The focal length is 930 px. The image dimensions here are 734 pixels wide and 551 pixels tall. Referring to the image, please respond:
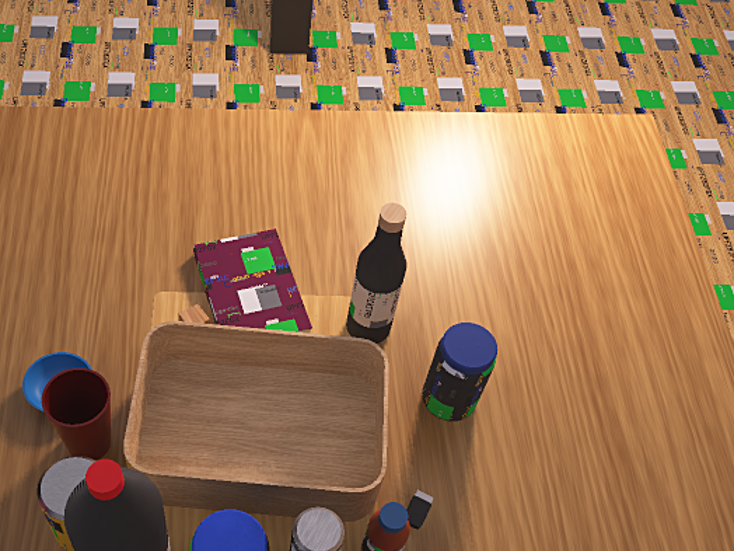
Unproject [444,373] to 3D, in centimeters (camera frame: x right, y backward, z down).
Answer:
(9.1, -109.6, 11.5)

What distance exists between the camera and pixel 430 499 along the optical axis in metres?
1.098

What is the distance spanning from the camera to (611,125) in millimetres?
1533

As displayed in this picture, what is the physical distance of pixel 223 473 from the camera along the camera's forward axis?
1090 millimetres

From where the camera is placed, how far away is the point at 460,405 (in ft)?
3.726

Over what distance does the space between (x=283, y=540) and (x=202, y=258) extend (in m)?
0.404

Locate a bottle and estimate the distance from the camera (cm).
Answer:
(122, 546), 78.2 cm

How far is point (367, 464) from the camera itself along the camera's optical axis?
1120 millimetres

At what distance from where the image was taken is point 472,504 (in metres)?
1.111

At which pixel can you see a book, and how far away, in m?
(251, 283), 1.238 m

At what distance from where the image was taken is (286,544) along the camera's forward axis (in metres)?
1.051

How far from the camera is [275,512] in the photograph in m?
1.062

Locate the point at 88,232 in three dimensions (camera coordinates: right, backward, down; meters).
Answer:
(-0.388, -1.283, -0.061)

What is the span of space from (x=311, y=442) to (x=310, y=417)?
3.5cm

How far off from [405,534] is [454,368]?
0.667 ft
